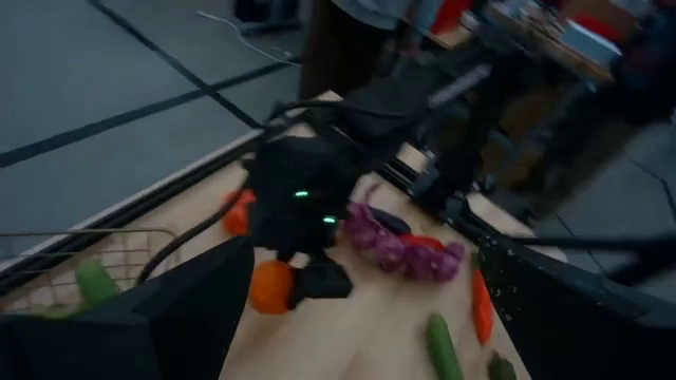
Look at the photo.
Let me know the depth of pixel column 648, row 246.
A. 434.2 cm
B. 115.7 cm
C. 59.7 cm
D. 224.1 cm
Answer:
C.
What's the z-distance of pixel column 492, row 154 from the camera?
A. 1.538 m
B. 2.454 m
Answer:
B.
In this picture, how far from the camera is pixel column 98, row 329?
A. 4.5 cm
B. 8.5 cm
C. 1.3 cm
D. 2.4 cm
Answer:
A.
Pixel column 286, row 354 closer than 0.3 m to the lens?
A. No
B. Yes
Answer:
A.
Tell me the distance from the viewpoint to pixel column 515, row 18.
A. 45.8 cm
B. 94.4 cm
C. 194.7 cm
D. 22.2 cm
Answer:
C.
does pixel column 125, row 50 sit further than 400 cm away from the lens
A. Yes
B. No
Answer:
B.
